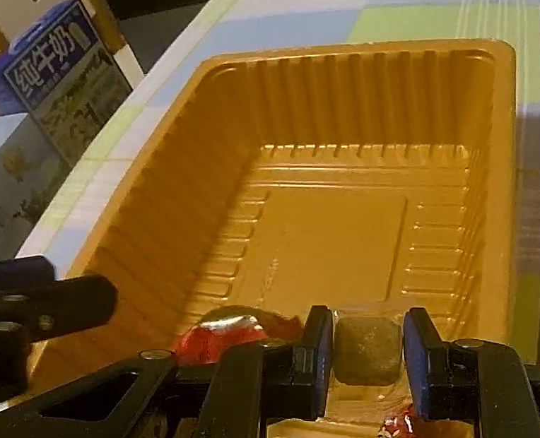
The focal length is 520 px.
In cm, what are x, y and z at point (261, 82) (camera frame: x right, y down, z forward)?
(-0.8, -9.3, 35.4)

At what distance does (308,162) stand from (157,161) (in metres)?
0.10

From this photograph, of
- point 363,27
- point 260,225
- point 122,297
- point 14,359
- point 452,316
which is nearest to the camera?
point 14,359

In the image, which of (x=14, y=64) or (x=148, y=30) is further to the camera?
(x=148, y=30)

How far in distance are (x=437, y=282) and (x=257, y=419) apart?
0.21m

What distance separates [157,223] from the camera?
308 mm

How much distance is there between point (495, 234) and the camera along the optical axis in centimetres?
19.7

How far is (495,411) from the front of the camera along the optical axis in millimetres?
68

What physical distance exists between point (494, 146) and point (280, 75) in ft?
0.54

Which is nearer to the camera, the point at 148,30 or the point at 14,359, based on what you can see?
the point at 14,359

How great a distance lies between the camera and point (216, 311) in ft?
0.86

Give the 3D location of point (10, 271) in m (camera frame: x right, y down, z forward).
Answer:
(-0.106, 0.022, 0.197)

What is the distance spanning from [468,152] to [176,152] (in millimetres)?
183

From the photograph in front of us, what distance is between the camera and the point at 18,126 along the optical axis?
775 mm

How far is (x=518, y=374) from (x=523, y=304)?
0.588ft

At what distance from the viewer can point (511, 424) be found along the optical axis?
0.06 m

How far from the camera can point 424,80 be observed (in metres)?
0.31

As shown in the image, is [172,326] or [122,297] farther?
[172,326]

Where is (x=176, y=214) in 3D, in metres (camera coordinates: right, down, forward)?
(-0.058, -0.002, 0.321)

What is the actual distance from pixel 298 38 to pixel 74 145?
21.64 inches

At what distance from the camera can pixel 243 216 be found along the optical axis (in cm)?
34.6

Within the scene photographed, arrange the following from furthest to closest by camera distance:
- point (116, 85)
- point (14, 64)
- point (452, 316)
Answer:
point (116, 85) → point (14, 64) → point (452, 316)

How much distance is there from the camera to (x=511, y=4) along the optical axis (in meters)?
0.41
